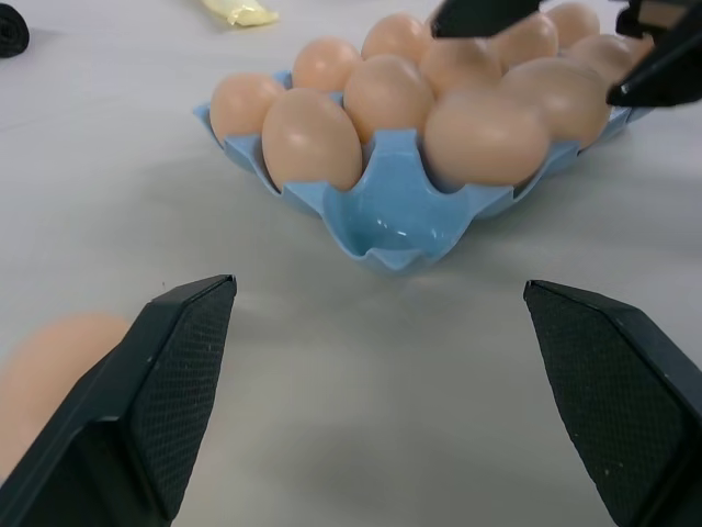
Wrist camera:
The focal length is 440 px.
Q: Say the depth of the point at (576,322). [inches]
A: From the viewpoint of this photo, the point at (576,322) is 3.2 inches away.
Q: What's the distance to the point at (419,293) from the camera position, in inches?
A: From the viewpoint of this photo, the point at (419,293) is 6.6 inches away.
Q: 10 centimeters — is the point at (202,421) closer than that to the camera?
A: yes
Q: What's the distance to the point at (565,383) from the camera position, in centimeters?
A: The point at (565,383) is at a depth of 8.4 centimeters.
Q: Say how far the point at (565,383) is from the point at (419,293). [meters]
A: In the real scene, the point at (565,383) and the point at (419,293) are separated by 0.087 meters, point to point.
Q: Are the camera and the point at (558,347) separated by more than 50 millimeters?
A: yes
